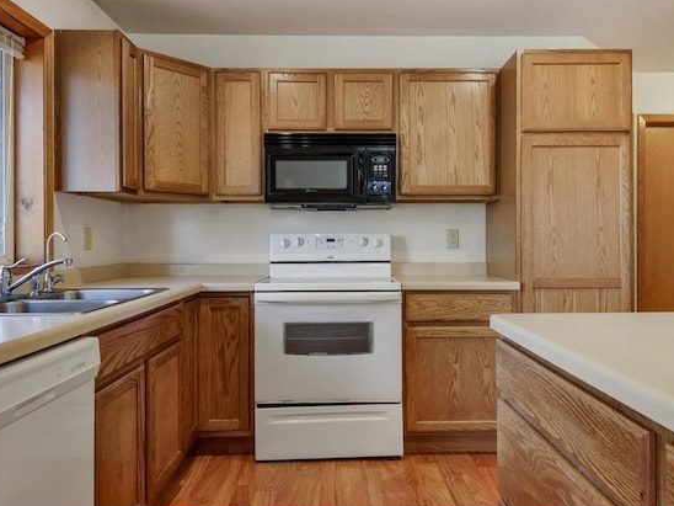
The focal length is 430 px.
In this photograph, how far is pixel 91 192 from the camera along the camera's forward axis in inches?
80.2

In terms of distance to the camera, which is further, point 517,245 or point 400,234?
point 400,234

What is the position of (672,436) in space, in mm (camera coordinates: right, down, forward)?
(394, 215, 492)

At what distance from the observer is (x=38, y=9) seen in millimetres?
1891

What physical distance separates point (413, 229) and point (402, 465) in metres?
1.33

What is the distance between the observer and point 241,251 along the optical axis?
2.72 metres

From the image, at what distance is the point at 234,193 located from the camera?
245cm

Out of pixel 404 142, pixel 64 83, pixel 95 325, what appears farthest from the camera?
pixel 404 142

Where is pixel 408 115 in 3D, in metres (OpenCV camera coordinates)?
(0.40, -0.76, 2.38)

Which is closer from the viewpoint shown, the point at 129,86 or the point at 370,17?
the point at 129,86

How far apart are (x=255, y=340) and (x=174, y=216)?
107 cm

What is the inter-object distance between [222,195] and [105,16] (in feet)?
3.79

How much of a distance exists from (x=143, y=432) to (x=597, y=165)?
2.35 metres

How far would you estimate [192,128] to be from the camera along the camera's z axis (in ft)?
7.72

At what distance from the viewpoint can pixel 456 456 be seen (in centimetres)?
217

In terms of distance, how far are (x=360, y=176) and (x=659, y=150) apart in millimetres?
2410

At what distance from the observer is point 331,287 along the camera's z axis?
2106 millimetres

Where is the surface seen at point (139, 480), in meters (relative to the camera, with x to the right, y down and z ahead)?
(-0.68, 0.78, 1.53)

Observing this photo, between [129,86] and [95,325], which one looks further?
[129,86]

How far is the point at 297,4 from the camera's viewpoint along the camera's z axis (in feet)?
7.57

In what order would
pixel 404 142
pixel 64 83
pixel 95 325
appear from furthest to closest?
pixel 404 142 → pixel 64 83 → pixel 95 325

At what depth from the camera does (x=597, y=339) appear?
766 mm

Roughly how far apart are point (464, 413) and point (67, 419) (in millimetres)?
1754
